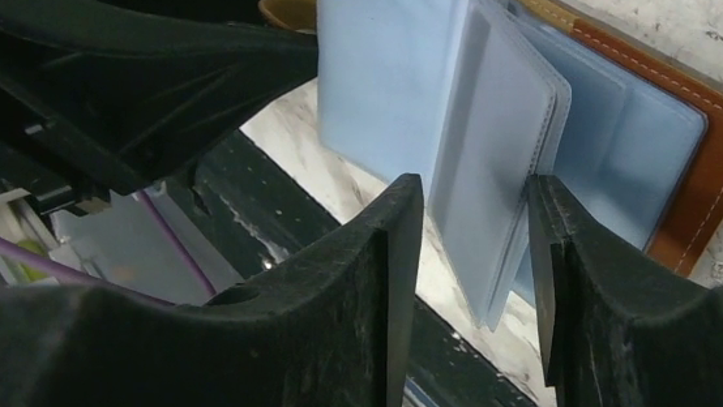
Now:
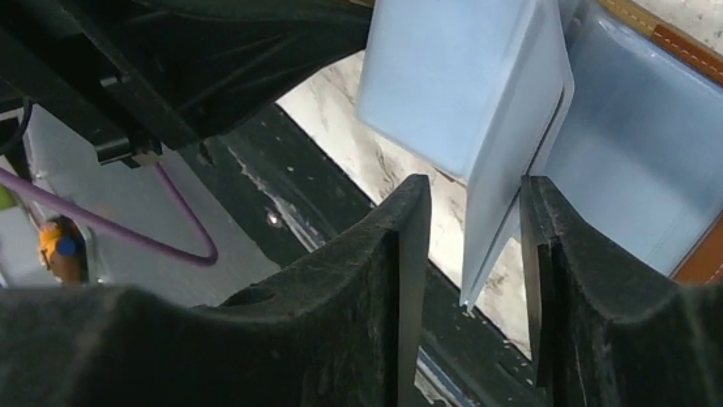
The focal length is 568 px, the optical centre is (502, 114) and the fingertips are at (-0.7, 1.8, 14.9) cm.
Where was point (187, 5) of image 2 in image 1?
[101, 44]
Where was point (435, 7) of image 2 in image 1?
[373, 26]
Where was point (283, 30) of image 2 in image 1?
[223, 64]
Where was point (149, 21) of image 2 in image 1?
[65, 64]
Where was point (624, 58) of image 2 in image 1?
[549, 58]
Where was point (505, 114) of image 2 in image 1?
[465, 125]
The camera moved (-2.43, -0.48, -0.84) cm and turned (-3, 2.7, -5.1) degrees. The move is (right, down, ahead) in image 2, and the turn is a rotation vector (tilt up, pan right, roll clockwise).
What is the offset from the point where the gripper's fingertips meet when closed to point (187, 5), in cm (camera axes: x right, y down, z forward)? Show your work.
In image 1: (101, 44)
Lens distortion: small
With the camera's turn undone = (101, 44) rotated by (3, -2.7, 5.1) degrees = (65, -28)
Shift in x = 65 - 187 = -122 px
Pixels from centre = 65 - 502 = -437 px
Depth = (focal length * move right - pixels from centre * move ahead) / shift = (568 * (-2.43) - (-437) * (-0.84)) / (-122) = (-1380.24 - 367.08) / (-122) = -1747.32 / (-122) = 14.3 cm
Right of the camera = (x - centre x) * depth / focal length = (187 - 502) * 14.3 / 568 = -7.9 cm
Down from the camera = (y - centre y) * depth / focal length = (5 - 114) * 14.3 / 568 = -2.7 cm
Offset = (right, down, depth) - fingertips = (-7.9, -2.7, 14.3) - (-0.7, 1.8, 14.9) = (-7.2, -4.5, -0.6) cm
Between the fingers? no
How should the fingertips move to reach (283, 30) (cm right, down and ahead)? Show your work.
In image 1: (223, 64)
Lens distortion: small
With the camera's turn undone = (223, 64) rotated by (3, -2.7, 5.1) degrees = (194, 6)
Shift in x = 194 - 283 = -89 px
Pixels from centre = 194 - 502 = -308 px
Depth = (focal length * move right - pixels from centre * move ahead) / shift = (568 * (-2.43) - (-308) * (-0.84)) / (-89) = (-1380.24 - 258.72) / (-89) = -1638.96 / (-89) = 18.4 cm
Right of the camera = (x - centre x) * depth / focal length = (283 - 502) * 18.4 / 568 = -7.1 cm
Down from the camera = (y - centre y) * depth / focal length = (30 - 114) * 18.4 / 568 = -2.7 cm
Offset = (right, down, depth) - fingertips = (-7.1, -2.7, 18.4) - (-0.7, 1.8, 14.9) = (-6.4, -4.5, 3.5) cm
Between the fingers? no
